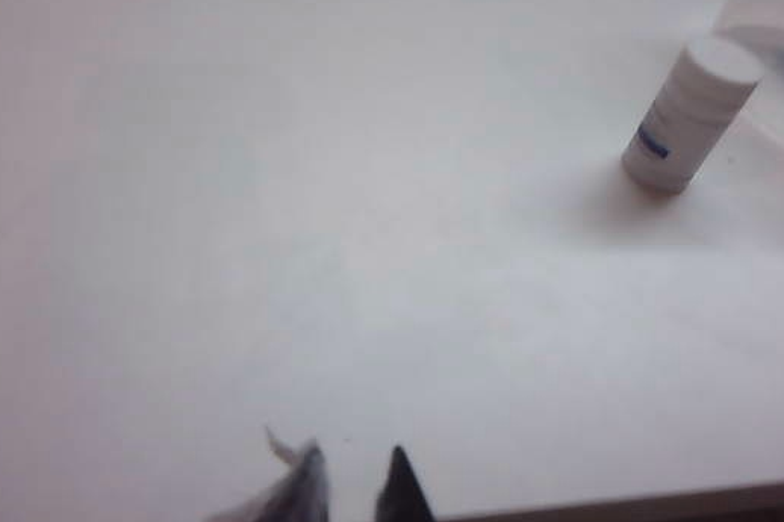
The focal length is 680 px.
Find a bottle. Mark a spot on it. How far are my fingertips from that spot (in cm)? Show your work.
Where the fingertips would meet: at (358, 473), depth ≈ 9.5 cm
Bottle: at (713, 76), depth ≈ 26.7 cm
Ahead = object depth − fingertip depth = 26.7 − 9.5 = 17.2 cm
Right of the fingertips ≈ 12.1 cm
Down from the fingertips ≈ -8.5 cm
Straight-line distance = √(ahead² + right² + down²) = √(17.2² + 12.1² + (-8.5)²) = 22.7 cm
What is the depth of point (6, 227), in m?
0.23
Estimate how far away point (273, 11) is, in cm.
34.8
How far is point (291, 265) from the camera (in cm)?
24.4
